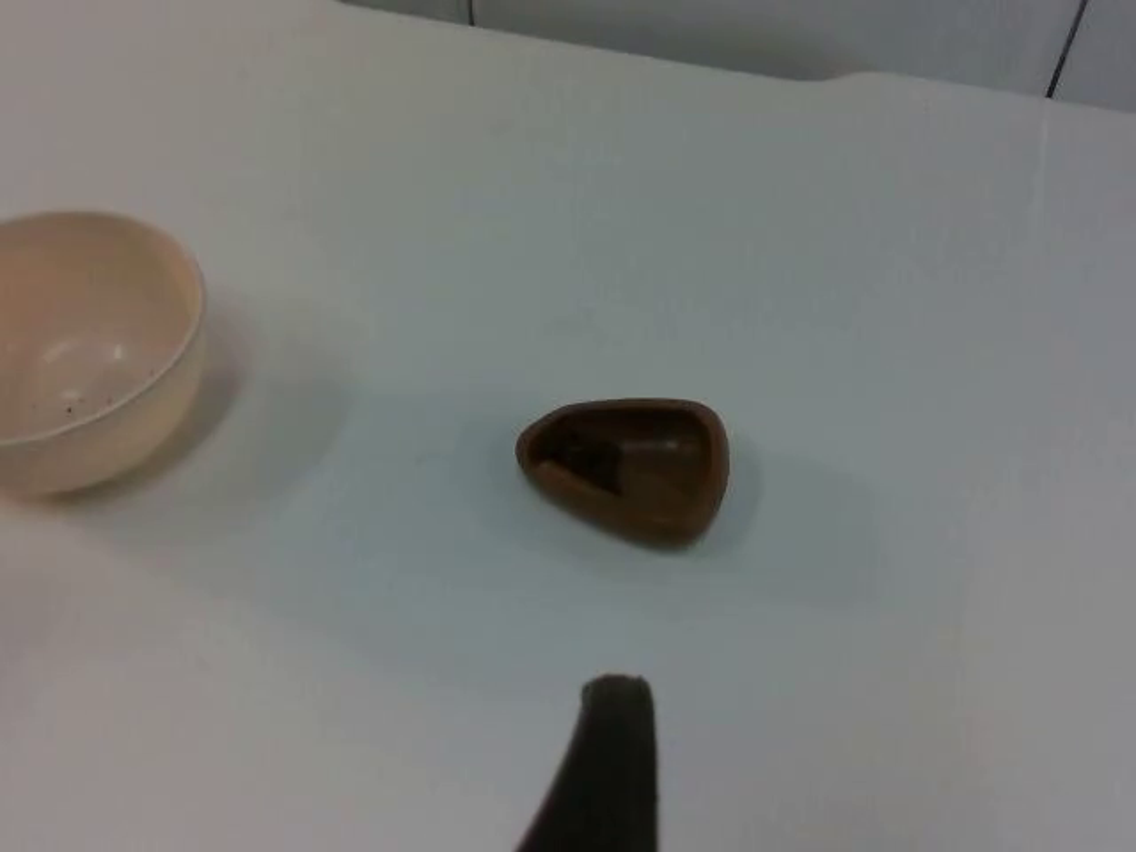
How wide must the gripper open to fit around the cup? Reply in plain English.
About 3.5 inches, judging by the image.
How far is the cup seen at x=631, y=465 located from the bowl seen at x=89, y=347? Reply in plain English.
About 10.7 inches apart.
